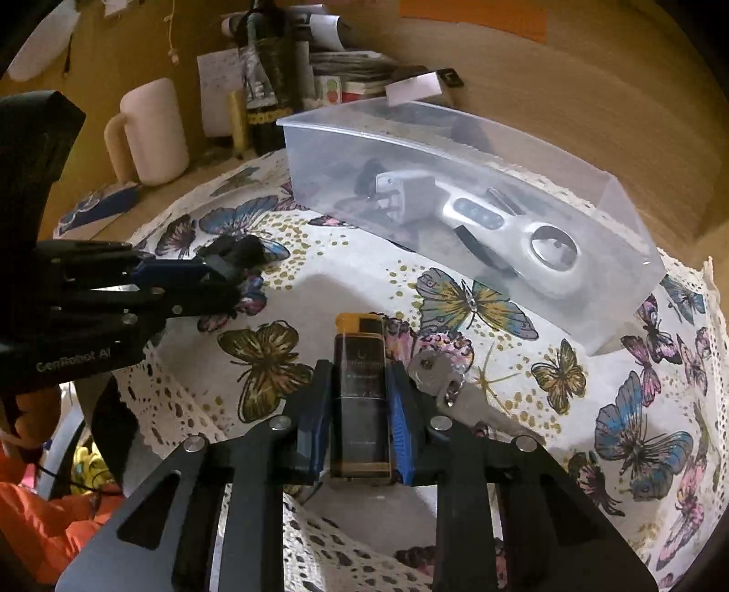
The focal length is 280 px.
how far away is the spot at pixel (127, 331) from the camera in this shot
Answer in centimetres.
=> Roughly 7.5 centimetres.
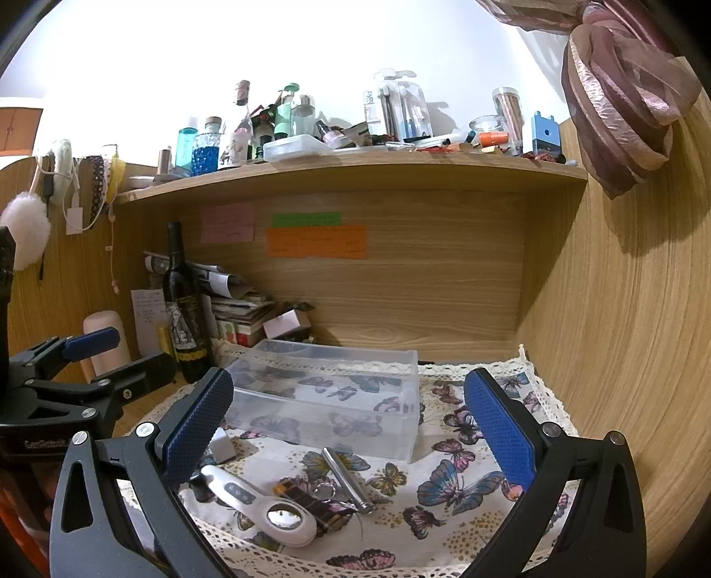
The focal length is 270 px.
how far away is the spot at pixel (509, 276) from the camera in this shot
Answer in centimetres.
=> Roughly 46.9 centimetres.
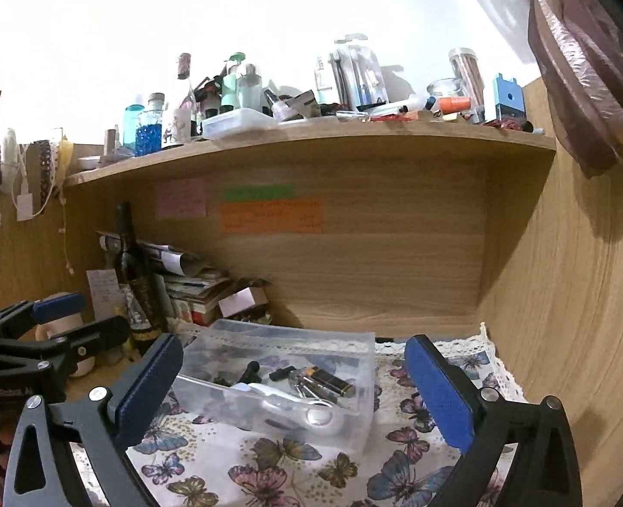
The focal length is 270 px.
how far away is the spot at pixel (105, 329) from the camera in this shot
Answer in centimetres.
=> Roughly 11.3 centimetres.
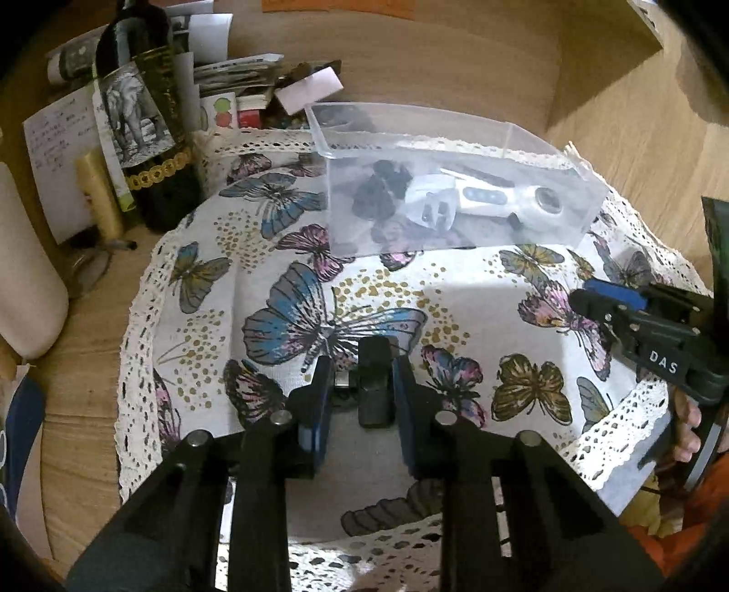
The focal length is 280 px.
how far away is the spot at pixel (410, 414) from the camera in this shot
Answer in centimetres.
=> Roughly 8.1 centimetres.
